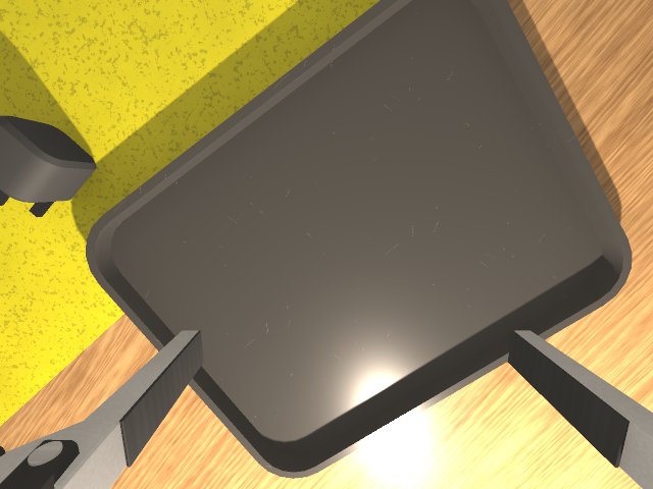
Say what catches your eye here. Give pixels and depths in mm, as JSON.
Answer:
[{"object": "tray", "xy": [367, 232], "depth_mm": 210}, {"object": "charger", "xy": [40, 164], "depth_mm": 165}]

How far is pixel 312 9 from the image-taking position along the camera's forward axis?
186mm

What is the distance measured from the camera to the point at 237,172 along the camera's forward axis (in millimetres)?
202

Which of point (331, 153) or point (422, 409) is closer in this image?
point (331, 153)

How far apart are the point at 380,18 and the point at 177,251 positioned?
0.201 m

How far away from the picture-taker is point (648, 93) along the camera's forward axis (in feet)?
0.648

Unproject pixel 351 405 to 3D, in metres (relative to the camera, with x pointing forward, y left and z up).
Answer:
(0.238, -0.020, -0.130)

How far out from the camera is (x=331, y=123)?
19.6cm

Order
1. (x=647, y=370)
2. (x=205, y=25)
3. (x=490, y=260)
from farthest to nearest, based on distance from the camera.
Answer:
(x=647, y=370) > (x=490, y=260) > (x=205, y=25)

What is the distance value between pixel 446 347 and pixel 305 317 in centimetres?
11.1

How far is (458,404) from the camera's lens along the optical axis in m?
0.243

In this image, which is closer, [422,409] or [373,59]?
[373,59]

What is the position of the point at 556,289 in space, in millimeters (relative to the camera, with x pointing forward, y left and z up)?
(219, -171, -34)

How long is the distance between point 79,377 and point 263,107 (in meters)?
0.255

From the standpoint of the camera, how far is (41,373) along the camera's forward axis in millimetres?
234

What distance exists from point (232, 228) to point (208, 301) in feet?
0.191

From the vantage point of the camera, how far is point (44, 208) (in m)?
0.196

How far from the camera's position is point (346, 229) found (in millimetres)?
210
